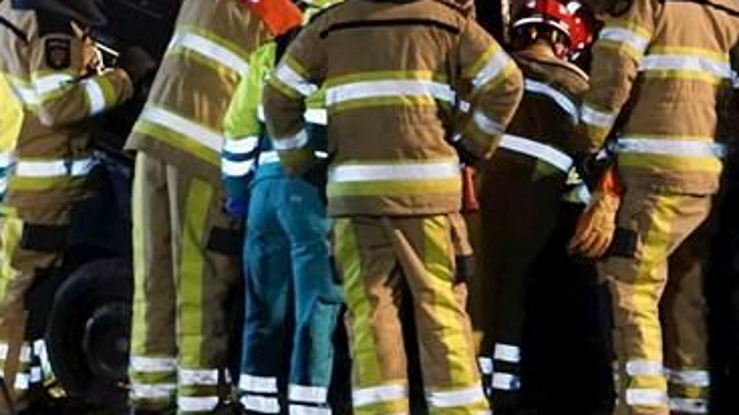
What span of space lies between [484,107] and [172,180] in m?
2.18

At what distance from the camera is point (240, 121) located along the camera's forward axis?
700 inches

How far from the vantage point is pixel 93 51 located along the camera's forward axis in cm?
1866

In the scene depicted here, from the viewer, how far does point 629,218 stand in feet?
55.6

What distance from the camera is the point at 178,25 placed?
18659 mm

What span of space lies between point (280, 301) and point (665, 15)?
211 centimetres

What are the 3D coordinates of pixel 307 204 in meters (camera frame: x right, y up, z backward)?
(-0.25, 0.01, -17.72)

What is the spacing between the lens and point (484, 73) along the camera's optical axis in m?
16.5

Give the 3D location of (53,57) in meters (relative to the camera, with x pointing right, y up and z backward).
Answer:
(-1.33, 0.63, -18.22)

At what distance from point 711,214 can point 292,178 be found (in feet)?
5.66

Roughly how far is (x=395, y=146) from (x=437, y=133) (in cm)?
20

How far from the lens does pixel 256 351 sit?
58.7 ft

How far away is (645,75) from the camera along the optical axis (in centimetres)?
1712

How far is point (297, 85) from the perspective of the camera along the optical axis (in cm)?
1689

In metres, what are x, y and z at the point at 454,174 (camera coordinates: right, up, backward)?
(0.32, 0.13, -16.57)

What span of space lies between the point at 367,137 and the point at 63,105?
215cm

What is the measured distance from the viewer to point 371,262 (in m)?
16.6

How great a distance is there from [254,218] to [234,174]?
25cm
